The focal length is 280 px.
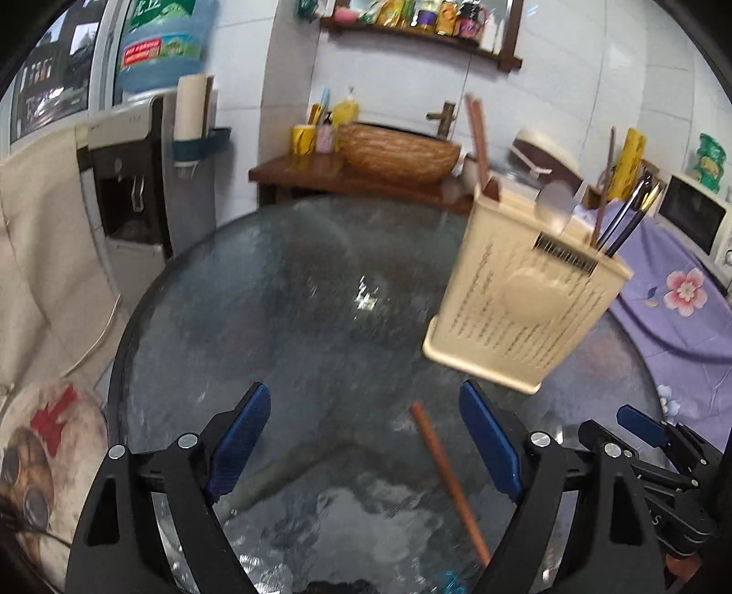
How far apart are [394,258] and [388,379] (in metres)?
0.209

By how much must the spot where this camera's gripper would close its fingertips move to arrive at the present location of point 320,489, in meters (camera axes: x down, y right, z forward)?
(0.087, -0.030, 0.027)

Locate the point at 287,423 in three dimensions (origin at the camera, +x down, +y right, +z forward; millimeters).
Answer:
(87, -58, 191)

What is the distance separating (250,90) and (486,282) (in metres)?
0.815

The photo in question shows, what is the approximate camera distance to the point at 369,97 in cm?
86.7

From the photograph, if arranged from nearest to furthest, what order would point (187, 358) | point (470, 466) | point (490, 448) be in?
point (490, 448), point (470, 466), point (187, 358)

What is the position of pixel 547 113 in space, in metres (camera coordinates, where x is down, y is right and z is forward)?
(-0.800, 0.750, 0.759)

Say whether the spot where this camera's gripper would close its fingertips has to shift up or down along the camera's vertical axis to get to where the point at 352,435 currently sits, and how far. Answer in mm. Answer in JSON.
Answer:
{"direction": "down", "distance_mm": 60}

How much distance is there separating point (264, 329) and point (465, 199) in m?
0.682

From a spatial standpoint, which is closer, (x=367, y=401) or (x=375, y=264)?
(x=367, y=401)

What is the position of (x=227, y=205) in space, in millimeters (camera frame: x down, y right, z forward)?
(-339, -459, 810)

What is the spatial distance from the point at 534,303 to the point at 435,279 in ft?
0.629

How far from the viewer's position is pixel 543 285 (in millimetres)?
176

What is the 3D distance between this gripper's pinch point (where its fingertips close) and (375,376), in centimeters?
11.1

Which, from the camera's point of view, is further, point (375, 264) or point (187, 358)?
point (375, 264)

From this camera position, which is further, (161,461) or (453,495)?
(453,495)

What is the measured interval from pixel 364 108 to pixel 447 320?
1.038m

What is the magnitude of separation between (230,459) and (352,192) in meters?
0.703

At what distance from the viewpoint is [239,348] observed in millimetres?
235

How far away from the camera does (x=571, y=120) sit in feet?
2.441

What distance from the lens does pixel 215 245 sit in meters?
0.357

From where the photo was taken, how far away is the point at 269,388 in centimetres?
21.1

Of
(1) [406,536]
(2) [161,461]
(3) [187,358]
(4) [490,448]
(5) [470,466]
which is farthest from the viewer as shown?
(3) [187,358]

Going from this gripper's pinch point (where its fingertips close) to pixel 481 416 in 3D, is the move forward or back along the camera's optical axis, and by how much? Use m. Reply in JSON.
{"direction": "back", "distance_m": 0.042}

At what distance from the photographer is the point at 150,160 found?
44.9 centimetres

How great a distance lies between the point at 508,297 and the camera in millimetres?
194

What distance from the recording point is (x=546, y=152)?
2.265 ft
